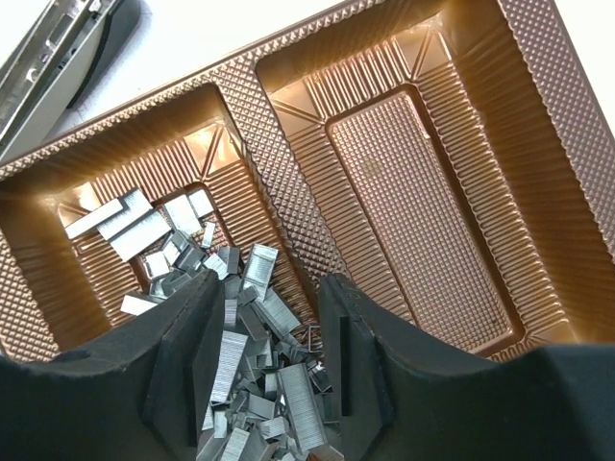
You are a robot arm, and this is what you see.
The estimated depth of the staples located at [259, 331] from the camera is 18.6 cm.
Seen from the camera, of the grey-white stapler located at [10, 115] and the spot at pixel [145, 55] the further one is the spot at pixel [145, 55].
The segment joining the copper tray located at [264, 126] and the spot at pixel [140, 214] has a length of 7.5 cm.
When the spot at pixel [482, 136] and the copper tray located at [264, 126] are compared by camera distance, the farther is the spot at pixel [482, 136].
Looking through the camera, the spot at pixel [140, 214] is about 18.6 cm away.
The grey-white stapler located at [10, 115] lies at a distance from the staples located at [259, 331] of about 14.4 cm.
